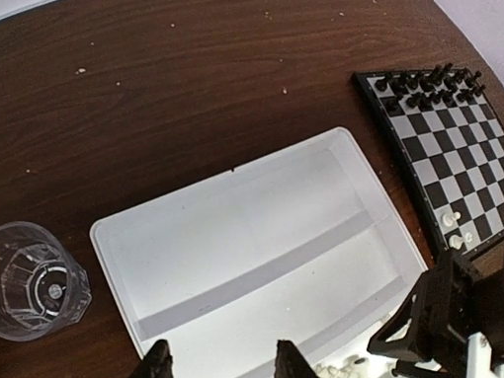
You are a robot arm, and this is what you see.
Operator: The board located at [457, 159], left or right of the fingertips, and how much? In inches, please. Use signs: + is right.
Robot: 12.3
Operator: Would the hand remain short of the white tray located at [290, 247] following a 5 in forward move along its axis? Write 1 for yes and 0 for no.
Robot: 1
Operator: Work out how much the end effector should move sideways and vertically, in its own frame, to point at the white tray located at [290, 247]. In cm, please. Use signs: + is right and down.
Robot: 6.3, 9.8
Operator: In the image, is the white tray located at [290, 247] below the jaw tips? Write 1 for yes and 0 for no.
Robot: 0
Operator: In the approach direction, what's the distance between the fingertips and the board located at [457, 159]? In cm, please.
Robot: 29.1
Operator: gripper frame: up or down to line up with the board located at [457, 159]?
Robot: down
